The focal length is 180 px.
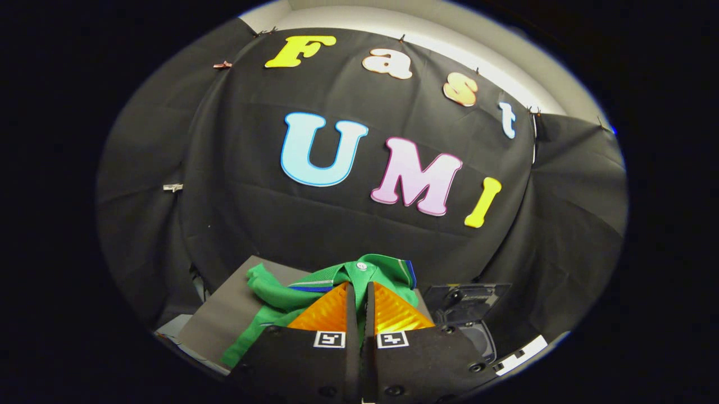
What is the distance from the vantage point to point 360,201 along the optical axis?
0.746 metres

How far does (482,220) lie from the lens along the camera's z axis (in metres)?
0.867

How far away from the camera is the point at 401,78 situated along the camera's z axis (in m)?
0.598

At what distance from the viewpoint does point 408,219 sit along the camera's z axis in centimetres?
80.3

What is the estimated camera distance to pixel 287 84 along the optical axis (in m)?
0.528

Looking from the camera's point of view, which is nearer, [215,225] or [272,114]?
[272,114]

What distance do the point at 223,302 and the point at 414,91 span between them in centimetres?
99.1

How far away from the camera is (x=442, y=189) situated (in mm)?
785

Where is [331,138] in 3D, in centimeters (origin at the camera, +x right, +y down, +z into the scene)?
(-12.1, -31.2, 64.7)

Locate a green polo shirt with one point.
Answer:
(279,295)

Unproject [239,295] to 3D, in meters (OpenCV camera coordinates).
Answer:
(-0.209, 0.166, 0.223)

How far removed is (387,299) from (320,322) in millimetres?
49

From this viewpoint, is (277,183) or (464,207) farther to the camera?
(464,207)

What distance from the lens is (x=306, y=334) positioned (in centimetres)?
6.2

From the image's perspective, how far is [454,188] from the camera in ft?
2.592

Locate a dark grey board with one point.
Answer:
[224,321]

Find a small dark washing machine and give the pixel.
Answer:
(481, 339)

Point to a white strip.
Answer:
[520, 354]

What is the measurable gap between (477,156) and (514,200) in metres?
0.468

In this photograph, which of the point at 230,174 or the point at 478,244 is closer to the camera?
the point at 230,174

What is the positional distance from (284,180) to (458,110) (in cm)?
87.5
